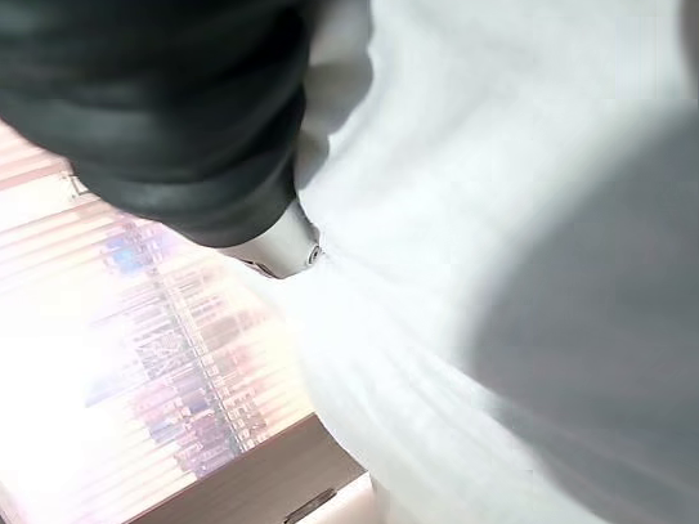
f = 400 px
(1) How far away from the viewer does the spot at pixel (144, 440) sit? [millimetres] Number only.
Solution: 1049
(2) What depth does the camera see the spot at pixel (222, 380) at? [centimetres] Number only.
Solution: 111.8
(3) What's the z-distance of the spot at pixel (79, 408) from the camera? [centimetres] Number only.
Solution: 98.8
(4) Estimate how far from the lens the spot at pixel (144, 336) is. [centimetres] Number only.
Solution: 103.4
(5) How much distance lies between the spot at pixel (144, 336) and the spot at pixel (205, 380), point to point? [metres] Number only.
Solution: 0.196
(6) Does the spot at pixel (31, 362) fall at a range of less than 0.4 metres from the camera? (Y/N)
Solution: N
